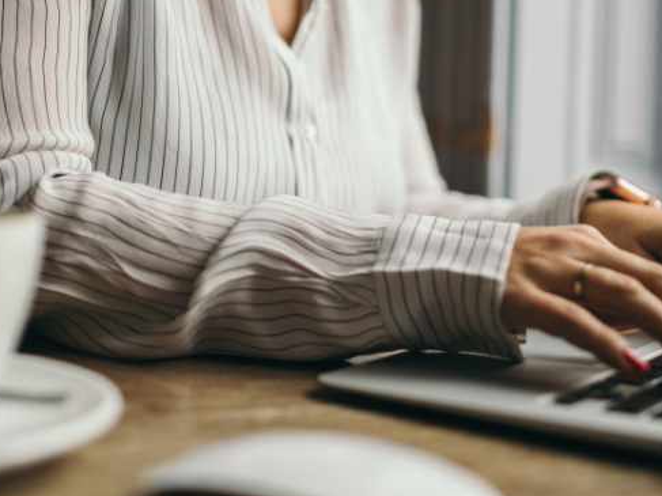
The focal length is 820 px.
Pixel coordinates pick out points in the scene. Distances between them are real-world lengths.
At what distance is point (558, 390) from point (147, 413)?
216 mm

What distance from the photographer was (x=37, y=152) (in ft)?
1.93

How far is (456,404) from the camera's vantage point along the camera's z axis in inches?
16.4

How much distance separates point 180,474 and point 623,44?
1.60 meters

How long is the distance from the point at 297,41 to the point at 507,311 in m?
0.53

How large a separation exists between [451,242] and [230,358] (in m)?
0.17

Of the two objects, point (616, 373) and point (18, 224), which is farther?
point (616, 373)

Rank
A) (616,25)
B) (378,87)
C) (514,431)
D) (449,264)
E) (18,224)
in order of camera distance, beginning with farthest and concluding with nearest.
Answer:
(616,25), (378,87), (449,264), (514,431), (18,224)

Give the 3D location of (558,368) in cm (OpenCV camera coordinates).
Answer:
(14, 7, 50)

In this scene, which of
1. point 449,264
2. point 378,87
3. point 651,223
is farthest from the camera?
point 378,87

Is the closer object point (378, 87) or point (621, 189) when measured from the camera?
point (621, 189)

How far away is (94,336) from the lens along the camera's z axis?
0.56m

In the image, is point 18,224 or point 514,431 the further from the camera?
point 514,431

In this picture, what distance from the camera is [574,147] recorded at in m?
1.73

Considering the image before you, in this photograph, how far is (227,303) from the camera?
547 millimetres

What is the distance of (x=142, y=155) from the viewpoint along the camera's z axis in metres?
0.75

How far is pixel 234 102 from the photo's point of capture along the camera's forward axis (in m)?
0.80

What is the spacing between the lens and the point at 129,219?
56 centimetres

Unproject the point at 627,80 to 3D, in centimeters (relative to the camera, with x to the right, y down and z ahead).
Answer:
(60, -34, 167)

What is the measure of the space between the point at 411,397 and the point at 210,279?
170 millimetres

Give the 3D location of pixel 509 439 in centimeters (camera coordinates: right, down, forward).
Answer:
(8, 9, 40)

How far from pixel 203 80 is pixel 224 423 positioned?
46 cm

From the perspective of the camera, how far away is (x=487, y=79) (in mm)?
1783
